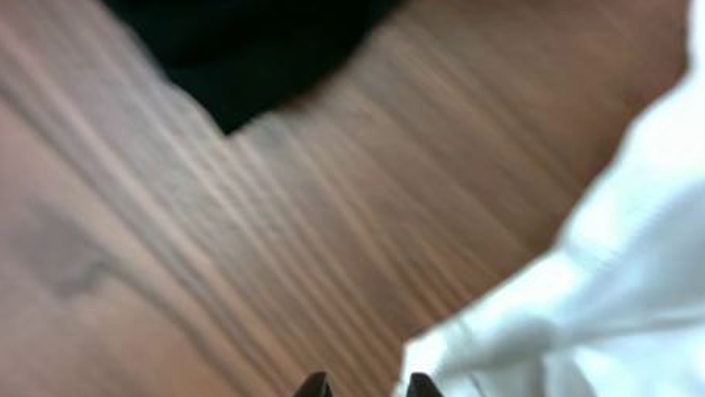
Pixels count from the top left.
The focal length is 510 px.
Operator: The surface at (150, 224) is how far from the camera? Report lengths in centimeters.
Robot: 21.1
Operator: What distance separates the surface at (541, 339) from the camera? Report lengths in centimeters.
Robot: 16.9
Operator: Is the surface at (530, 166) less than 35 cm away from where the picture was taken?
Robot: Yes.
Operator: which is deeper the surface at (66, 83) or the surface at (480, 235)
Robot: surface at (66, 83)
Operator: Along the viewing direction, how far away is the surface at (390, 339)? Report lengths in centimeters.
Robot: 19.1
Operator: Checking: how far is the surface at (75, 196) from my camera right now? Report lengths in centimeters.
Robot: 21.9
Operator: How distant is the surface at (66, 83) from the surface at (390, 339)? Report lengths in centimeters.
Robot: 16.1
